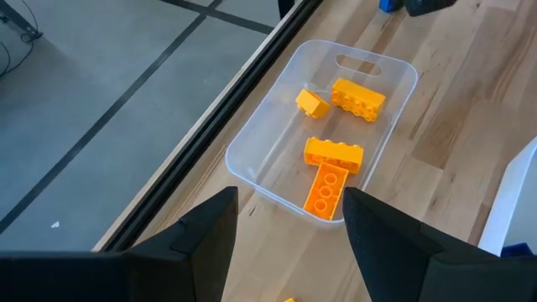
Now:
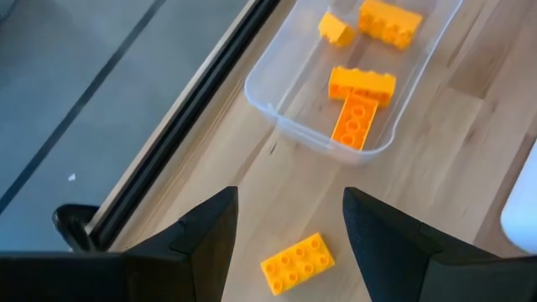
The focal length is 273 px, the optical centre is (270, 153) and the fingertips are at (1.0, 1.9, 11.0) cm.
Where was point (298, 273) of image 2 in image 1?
out of view
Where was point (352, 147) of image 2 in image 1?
[323, 215]
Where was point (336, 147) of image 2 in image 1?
[309, 215]
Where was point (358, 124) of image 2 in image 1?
[330, 190]
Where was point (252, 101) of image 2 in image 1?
[232, 169]
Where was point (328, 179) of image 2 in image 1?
[303, 244]
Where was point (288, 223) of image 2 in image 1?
[264, 286]
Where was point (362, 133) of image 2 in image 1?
[334, 199]
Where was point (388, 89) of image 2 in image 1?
[357, 159]
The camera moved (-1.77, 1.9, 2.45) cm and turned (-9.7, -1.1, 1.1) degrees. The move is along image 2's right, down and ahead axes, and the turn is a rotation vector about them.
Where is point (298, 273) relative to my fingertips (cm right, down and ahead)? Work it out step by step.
Same point in image 1: out of view, so can't triangulate
Depth by eye ≈ 25.2 cm
Right of the camera = (x − centre x) × depth ÷ focal length = (298 − 270) × 25.2 ÷ 273 = 2.6 cm
Down from the camera = (y − centre y) × depth ÷ focal length = (273 − 153) × 25.2 ÷ 273 = 11.1 cm
From the fingertips = (right, down, depth) − fingertips = (2.6, 11.1, 25.2) − (1.0, 1.9, 11.0) = (1.6, 9.2, 14.2) cm
Between the fingers? no
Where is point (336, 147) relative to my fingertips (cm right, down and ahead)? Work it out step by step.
Same point in image 1: (309, 215)
Lens distortion: small
Without the rotation = (309, 215) rotated by (9.7, 1.1, -1.1) degrees = (314, 167)
Shift in x = 314 − 336 = -22 px
Pixels from centre = 314 − 270 = 44 px
Depth = (focal length × move right − pixels from centre × move ahead) ÷ shift = (273 × (-1.77) − 44 × 2.45) ÷ (-22) = (-483.21 − 107.8) ÷ (-22) = -591.01 ÷ (-22) = 26.9 cm
Right of the camera = (x − centre x) × depth ÷ focal length = (336 − 270) × 26.9 ÷ 273 = 6.5 cm
Down from the camera = (y − centre y) × depth ÷ focal length = (147 − 153) × 26.9 ÷ 273 = -0.6 cm
From the fingertips = (right, down, depth) − fingertips = (6.5, -0.6, 26.9) − (1.0, 1.9, 11.0) = (5.5, -2.5, 15.9) cm
Between the fingers? no
